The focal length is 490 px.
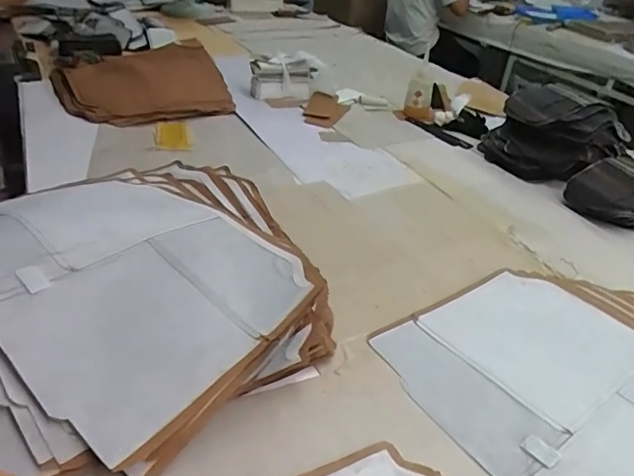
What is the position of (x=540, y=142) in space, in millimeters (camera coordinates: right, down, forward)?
(475, -202, 1037)

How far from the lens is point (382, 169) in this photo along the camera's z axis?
1.001 meters

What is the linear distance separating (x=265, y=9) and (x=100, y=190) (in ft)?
6.819

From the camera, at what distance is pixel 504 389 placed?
1.762 ft

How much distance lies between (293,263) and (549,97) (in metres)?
0.766

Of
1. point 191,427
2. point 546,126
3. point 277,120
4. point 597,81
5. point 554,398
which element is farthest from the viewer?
point 597,81

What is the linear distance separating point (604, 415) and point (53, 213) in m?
0.670

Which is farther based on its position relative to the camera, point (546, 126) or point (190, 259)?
point (546, 126)

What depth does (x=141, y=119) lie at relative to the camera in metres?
1.170

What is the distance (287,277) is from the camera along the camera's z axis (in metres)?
0.587

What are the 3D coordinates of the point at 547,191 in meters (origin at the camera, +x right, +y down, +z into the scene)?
(0.481, -0.097, 1.019)

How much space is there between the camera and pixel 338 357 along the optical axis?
0.567 metres

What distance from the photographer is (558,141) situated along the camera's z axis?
40.14 inches

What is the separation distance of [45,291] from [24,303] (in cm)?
2.3

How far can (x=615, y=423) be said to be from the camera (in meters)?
0.497

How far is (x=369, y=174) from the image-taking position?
1.005 metres

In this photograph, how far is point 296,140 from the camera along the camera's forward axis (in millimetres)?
1116

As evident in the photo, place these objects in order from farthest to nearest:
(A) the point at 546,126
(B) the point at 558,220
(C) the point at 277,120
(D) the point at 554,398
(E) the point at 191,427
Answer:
(C) the point at 277,120
(A) the point at 546,126
(B) the point at 558,220
(D) the point at 554,398
(E) the point at 191,427

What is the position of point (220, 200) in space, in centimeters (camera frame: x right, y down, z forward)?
(-14.9, -5.8, 75.5)

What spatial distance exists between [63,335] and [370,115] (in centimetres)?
102.1

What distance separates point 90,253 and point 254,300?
0.622 feet

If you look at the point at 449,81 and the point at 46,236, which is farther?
the point at 449,81
